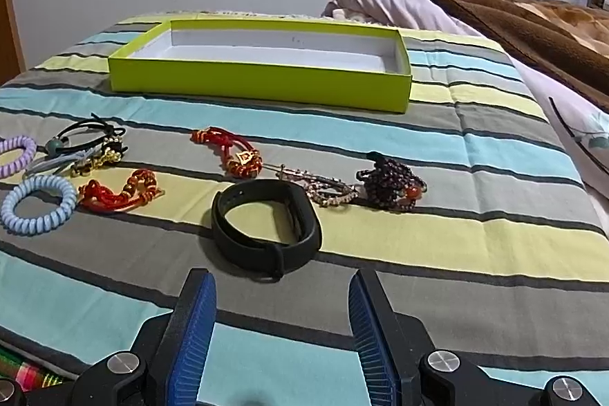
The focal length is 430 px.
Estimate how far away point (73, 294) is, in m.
0.19
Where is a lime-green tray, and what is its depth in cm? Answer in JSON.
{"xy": [253, 67], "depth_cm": 34.9}
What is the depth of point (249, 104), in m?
0.36
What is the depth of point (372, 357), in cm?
9.2
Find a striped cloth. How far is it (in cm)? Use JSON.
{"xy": [502, 258], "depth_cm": 20.8}
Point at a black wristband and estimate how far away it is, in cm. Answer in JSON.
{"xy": [256, 254], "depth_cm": 20.2}
